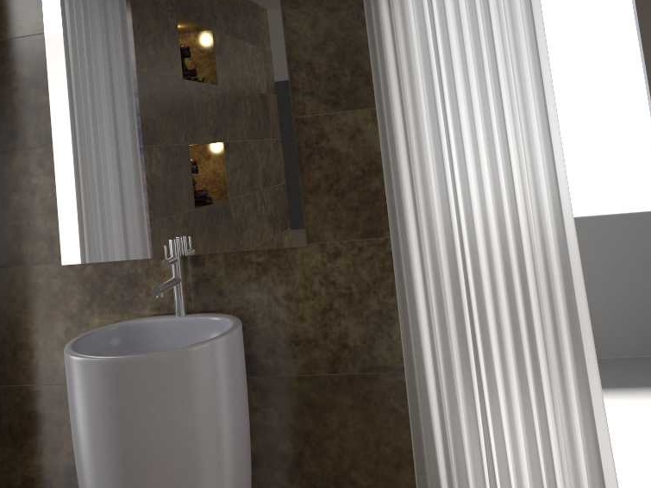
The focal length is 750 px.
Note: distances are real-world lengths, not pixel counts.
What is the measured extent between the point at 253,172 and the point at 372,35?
521 millimetres

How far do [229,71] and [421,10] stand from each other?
58 centimetres

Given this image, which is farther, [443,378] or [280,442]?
[280,442]

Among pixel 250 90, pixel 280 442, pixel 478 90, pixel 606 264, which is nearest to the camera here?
pixel 478 90

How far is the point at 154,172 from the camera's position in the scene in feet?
7.23

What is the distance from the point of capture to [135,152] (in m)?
2.21

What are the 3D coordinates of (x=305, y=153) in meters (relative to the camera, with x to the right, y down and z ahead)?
(-0.06, -0.25, 2.12)

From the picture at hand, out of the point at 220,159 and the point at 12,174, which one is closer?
the point at 220,159

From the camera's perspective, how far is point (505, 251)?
201 centimetres

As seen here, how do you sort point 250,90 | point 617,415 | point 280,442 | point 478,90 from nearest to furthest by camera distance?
point 478,90, point 250,90, point 280,442, point 617,415

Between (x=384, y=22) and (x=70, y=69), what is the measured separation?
98cm

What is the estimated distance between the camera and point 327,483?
88.2 inches

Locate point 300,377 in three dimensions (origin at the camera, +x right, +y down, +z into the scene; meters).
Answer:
(-0.07, 0.36, 2.21)

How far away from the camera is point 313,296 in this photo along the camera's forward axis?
2.17m

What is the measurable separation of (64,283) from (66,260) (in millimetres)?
70

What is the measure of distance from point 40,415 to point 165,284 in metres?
0.66

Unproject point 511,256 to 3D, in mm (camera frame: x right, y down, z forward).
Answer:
(488, 26, 2048)

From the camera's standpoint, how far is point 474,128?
1.99 metres

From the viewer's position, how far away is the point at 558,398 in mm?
2052

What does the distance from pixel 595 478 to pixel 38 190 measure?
172 cm

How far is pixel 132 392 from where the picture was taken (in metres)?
1.83

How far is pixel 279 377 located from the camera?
223 cm

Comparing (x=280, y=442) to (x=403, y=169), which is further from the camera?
(x=280, y=442)
